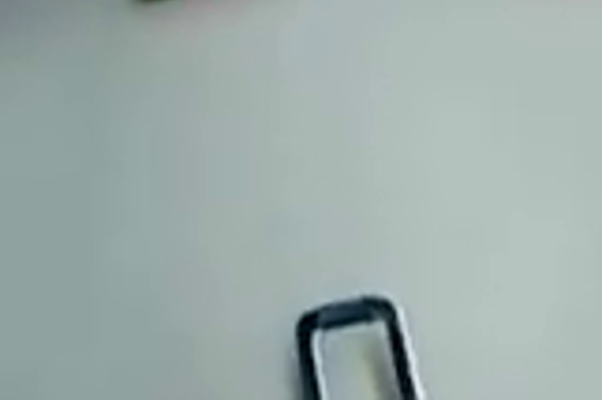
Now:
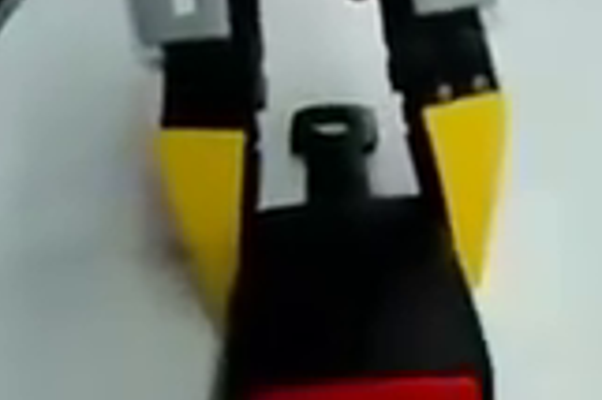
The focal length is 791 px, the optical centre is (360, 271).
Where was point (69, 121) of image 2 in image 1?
out of view
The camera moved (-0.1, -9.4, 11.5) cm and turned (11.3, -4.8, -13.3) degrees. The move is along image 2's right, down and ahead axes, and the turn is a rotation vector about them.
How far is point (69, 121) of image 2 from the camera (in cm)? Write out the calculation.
Same point in image 1: out of view, so can't triangulate
Depth ≈ 28.0 cm
